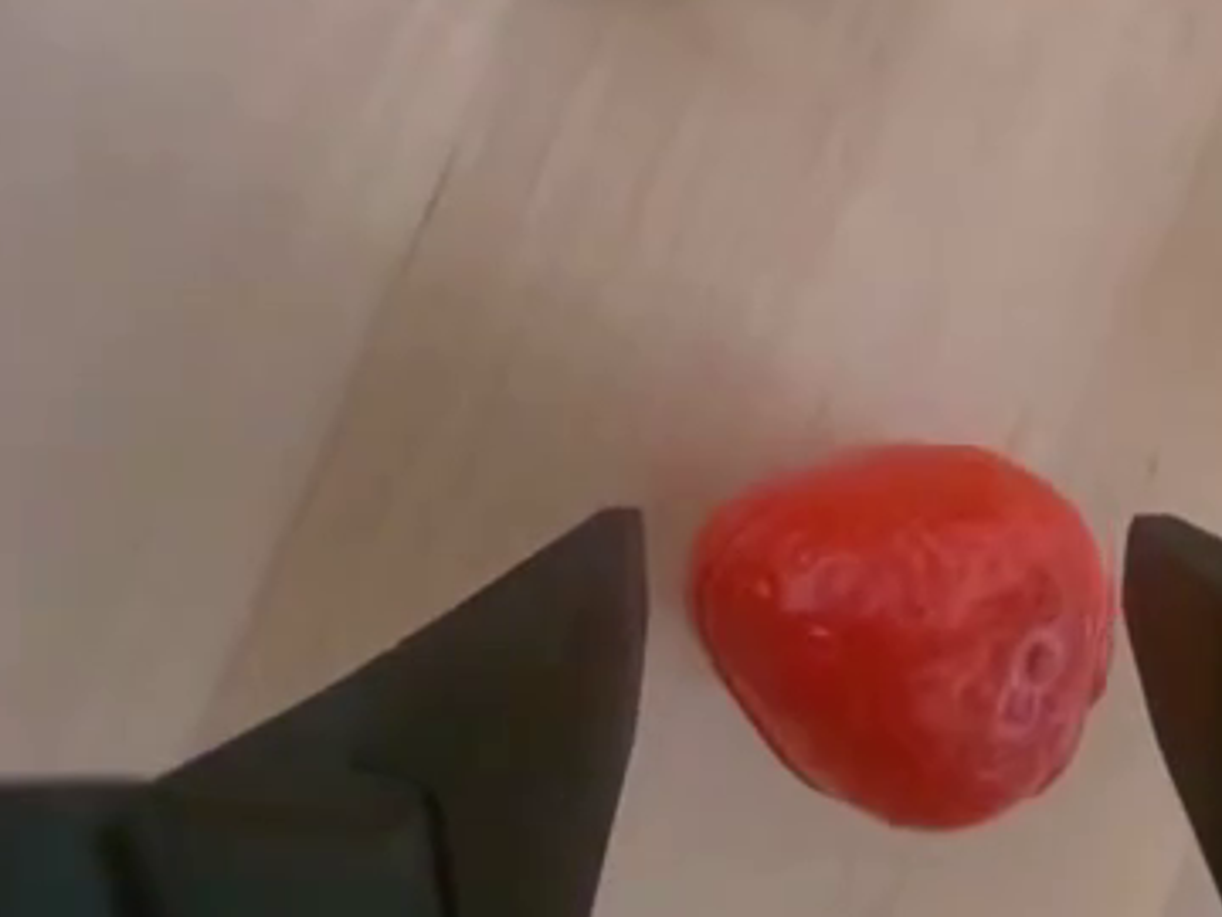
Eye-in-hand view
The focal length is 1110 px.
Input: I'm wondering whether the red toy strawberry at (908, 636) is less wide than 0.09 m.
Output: yep
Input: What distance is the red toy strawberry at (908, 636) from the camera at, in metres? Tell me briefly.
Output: 0.108 m, roughly.
